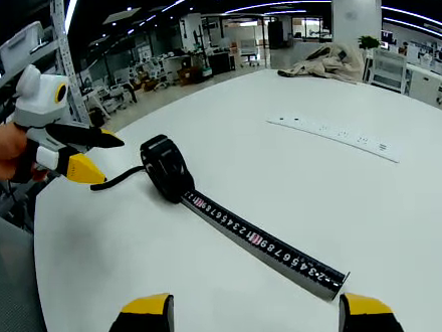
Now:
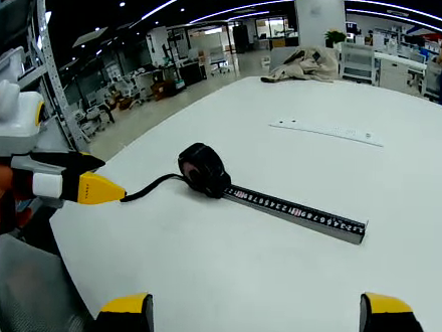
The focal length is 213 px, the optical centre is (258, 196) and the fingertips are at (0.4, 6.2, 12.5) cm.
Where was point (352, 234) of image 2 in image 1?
[322, 288]
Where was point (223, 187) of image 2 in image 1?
[183, 190]
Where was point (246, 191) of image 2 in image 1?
[206, 200]
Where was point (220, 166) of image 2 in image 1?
[180, 164]
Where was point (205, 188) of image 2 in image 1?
[162, 188]
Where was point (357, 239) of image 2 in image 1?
[330, 294]
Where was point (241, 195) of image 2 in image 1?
[199, 204]
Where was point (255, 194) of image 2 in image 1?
[214, 205]
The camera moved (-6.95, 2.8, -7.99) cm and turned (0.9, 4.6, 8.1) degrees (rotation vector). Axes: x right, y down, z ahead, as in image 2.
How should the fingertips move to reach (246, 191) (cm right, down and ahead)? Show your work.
Same point in image 1: (206, 200)
Lens distortion: small
Without the rotation = (206, 200) rotated by (-0.9, -4.6, -8.1) degrees = (189, 212)
Disparity in x = 189 - 246 = -57 px
Pixels from centre = 189 - 258 = -69 px
Depth = (focal length * move right - pixels from centre * move ahead) / disparity = (213 * (-6.95) - (-69) * (-7.99)) / (-57) = (-1480.35 - 551.31) / (-57) = -2031.66 / (-57) = 35.6 cm
Right of the camera = (x - centre x) * depth / focal length = (246 - 258) * 35.6 / 213 = -2.0 cm
Down from the camera = (y - centre y) * depth / focal length = (191 - 196) * 35.6 / 213 = -0.8 cm
From the fingertips = (right, down, depth) - fingertips = (-2.0, -0.8, 35.6) - (0.4, 6.2, 12.5) = (-2.4, -7.0, 23.1) cm
Would the fingertips close on that exact spot? no
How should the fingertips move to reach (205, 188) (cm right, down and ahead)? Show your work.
Same point in image 1: (162, 188)
Lens distortion: too large to triangulate
Estimated depth ~ 35.4 cm
Right of the camera = (x - centre x) * depth / focal length = (205 - 258) * 35.4 / 213 = -8.8 cm
Down from the camera = (y - centre y) * depth / focal length = (188 - 196) * 35.4 / 213 = -1.3 cm
From the fingertips = (right, down, depth) - fingertips = (-8.8, -1.3, 35.4) - (0.4, 6.2, 12.5) = (-9.2, -7.5, 22.9) cm
Would the fingertips close on that exact spot? no
